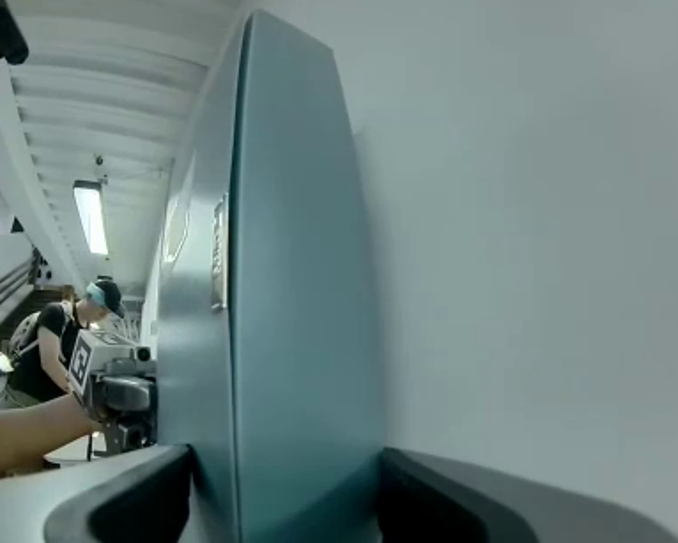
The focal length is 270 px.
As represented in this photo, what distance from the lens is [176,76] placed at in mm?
1258

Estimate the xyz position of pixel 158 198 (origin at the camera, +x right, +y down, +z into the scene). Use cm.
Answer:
(-172.3, -78.2, 224.8)

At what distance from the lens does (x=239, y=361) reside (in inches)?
2.88

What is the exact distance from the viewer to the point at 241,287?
0.266 ft

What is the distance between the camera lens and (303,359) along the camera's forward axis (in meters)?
0.083

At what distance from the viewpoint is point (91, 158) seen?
1.529m

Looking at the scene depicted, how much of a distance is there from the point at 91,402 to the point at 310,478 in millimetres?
296

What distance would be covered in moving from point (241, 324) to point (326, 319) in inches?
1.16

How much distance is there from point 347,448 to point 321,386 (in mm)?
25

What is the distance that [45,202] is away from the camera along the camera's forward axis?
66.33 inches

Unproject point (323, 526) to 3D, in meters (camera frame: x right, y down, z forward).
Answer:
(-0.001, 0.086, 0.067)

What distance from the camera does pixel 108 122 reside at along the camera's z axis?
1.345 meters

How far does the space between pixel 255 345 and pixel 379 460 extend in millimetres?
64

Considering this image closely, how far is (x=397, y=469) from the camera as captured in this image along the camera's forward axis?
0.077 metres

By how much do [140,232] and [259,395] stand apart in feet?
11.446

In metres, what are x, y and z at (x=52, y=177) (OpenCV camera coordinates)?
(-2.414, -0.973, 1.506)

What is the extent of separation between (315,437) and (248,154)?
106mm

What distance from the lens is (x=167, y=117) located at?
1.503m
